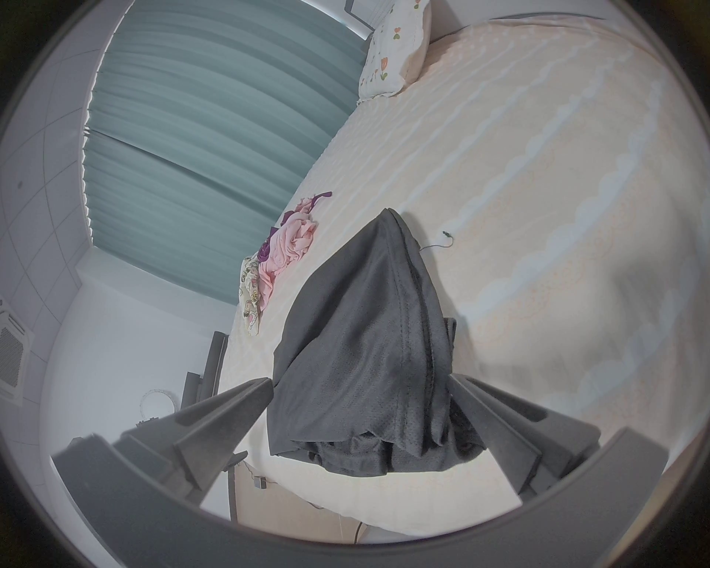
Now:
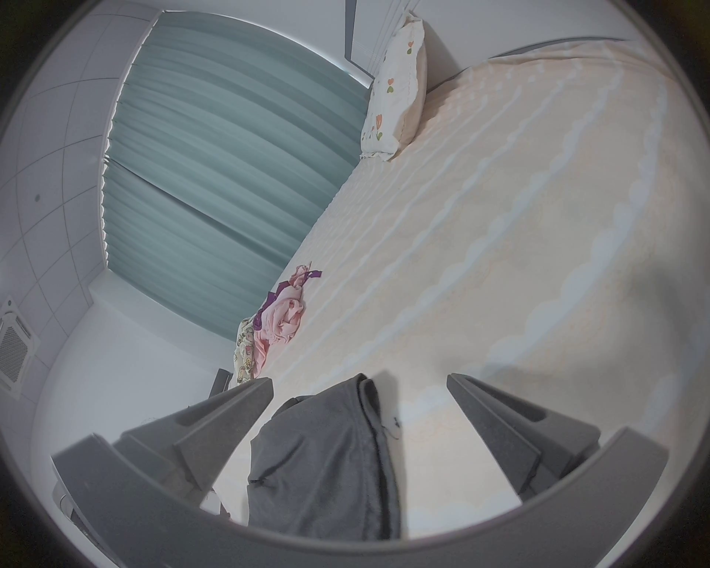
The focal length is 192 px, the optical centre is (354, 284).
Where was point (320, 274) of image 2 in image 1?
[330, 194]
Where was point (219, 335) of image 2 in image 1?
[214, 298]
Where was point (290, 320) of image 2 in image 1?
[303, 235]
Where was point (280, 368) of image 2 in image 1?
[294, 282]
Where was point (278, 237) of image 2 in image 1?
[271, 190]
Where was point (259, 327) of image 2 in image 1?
[265, 257]
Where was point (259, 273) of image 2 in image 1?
[252, 229]
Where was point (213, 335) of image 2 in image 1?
[207, 299]
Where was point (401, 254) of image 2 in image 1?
[419, 144]
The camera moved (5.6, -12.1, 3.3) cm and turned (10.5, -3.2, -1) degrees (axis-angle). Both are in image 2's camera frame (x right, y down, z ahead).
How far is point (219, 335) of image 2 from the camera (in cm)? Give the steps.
Same point in image 1: (214, 298)
Lens distortion: too large to triangulate
Estimated depth ≈ 240.9 cm
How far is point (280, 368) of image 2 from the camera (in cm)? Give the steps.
Same point in image 1: (294, 282)
Lens distortion: too large to triangulate
Estimated depth ≈ 40.2 cm
